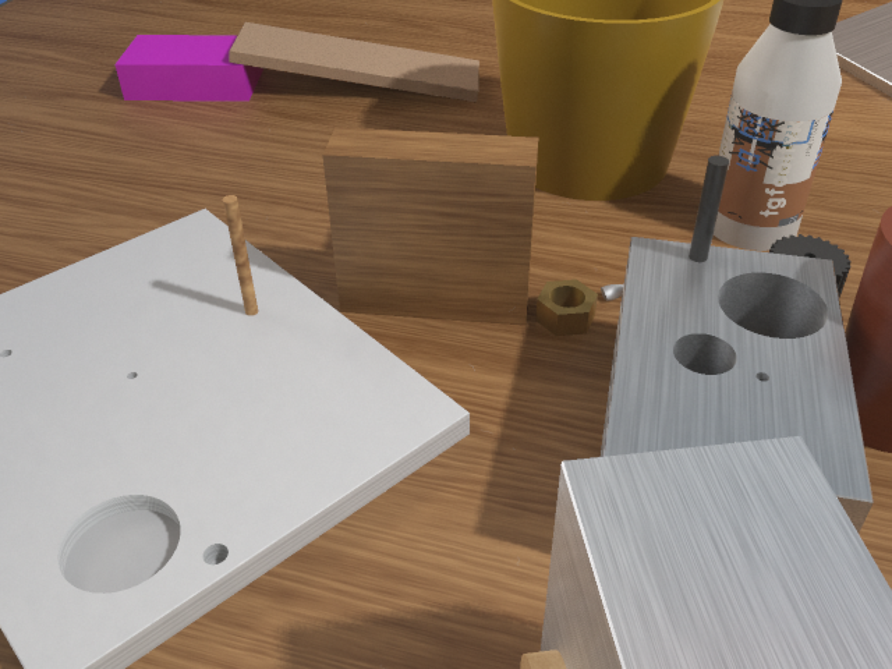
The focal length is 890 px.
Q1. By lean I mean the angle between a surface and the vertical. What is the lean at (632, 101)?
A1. Around 7 deg.

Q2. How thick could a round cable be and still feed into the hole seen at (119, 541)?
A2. Around 4 cm.

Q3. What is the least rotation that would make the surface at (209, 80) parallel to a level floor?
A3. Around 90 deg.

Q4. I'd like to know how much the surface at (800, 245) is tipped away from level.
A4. Around 1 deg.

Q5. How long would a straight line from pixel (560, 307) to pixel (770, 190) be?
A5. Around 13 cm.

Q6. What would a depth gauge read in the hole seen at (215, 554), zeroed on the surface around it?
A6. Around 1 cm.

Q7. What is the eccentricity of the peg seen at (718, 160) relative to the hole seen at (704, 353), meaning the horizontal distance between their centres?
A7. Around 6 cm.

